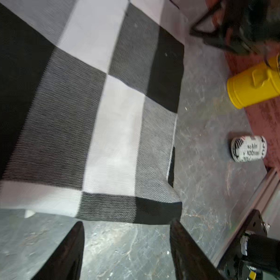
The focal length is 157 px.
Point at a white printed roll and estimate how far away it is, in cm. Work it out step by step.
Pixel: (248, 149)
Edge pixels: (247, 135), (249, 161)
Size in the image = sqrt((249 - 247)^2 + (161 - 135)^2) = 26 px
True size ≈ 6.1 cm
Distance = focal length * true size / size in the image = 157 * 6.1 / 26 = 36.8 cm
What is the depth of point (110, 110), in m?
0.249
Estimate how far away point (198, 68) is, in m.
0.401
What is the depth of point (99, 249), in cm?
20.4
